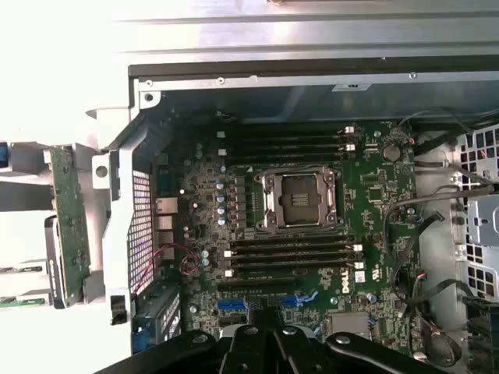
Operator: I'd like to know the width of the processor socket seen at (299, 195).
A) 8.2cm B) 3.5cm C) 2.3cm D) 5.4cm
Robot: A
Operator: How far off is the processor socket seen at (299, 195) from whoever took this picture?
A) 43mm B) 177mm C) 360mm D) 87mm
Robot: C
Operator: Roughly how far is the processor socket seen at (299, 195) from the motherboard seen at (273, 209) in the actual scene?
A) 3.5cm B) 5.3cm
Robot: A
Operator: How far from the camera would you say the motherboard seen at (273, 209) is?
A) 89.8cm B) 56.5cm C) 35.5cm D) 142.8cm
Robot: C
